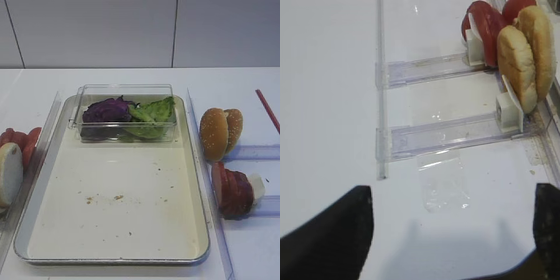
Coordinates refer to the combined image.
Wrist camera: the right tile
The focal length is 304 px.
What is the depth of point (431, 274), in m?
0.254
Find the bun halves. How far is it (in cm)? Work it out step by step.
Location: (525, 56)
Edges: (508, 25), (526, 112)
Size in pixels = sqrt((526 - 508)^2 + (112 - 25)^2) = 89 px
Actual size ≈ 8.5 cm
Distance = focal length * actual size / size in pixels = 304 * 8.5 / 89 = 29.0 cm
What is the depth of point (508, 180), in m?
0.293
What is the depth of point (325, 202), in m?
0.297
